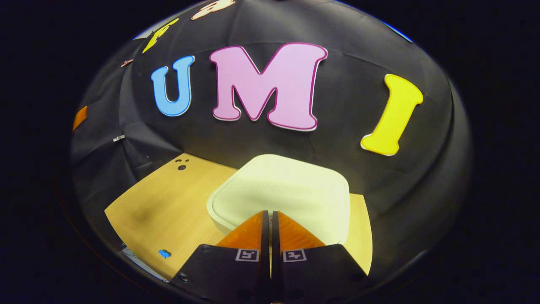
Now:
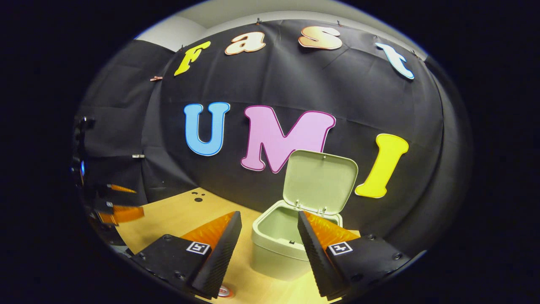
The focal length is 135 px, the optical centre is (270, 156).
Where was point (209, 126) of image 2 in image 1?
[176, 83]
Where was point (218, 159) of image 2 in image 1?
[192, 117]
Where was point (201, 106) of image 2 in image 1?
[166, 68]
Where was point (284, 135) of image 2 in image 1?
[260, 72]
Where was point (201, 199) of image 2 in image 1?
[184, 166]
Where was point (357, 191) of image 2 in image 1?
[363, 144]
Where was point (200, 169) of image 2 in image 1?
[179, 133]
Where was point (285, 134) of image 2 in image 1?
[261, 70]
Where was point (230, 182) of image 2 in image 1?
[210, 141]
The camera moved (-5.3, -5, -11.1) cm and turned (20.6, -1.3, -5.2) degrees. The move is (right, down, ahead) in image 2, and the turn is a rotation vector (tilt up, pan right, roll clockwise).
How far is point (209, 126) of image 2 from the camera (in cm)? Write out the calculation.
Match in image 1: (176, 83)
Lens distortion: too large to triangulate
Depth by eye ≈ 59.3 cm
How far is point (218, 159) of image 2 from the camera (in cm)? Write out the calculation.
Match in image 1: (192, 117)
Lens distortion: too large to triangulate
Depth by eye ≈ 64.7 cm
